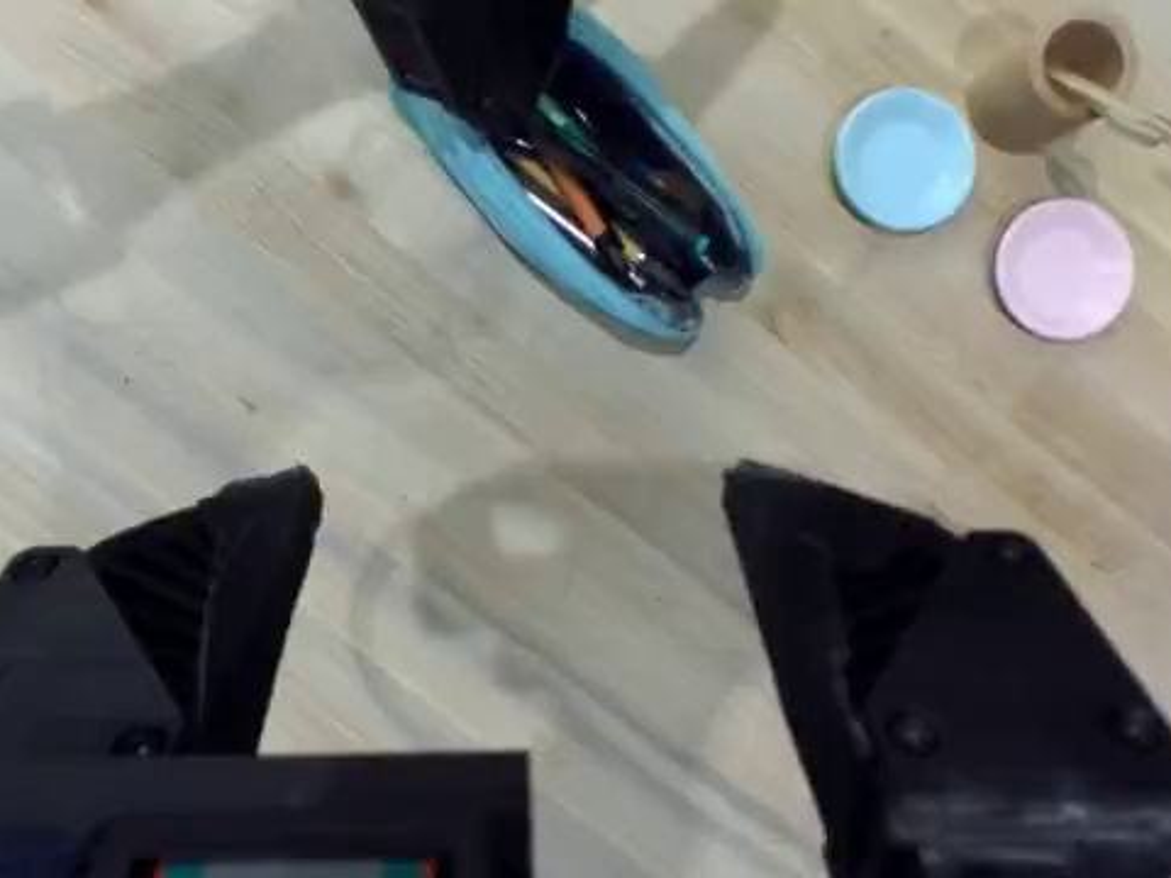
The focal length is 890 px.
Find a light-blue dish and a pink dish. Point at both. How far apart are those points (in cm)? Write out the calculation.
Light-blue dish: pixel (908, 157), depth ≈ 50.1 cm
Pink dish: pixel (1064, 264), depth ≈ 50.6 cm
Gap across the image ≈ 10.9 cm
Depth gap = 50.6 - 50.1 = 0.5 cm
Total distance = √(gap across the image² + depth gap²) = √(10.9² + 0.5²) = 10.9 cm
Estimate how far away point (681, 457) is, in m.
0.503
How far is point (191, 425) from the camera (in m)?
0.492
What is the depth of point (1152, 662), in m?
0.514
